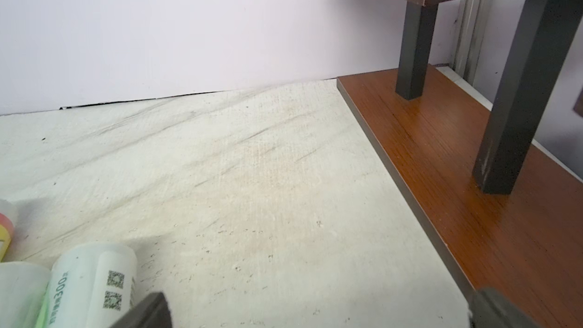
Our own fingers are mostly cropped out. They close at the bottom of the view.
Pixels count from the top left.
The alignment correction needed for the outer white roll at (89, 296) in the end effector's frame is 14 centimetres left and 9 centimetres down.
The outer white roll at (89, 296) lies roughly 18 centimetres from the fingertips.
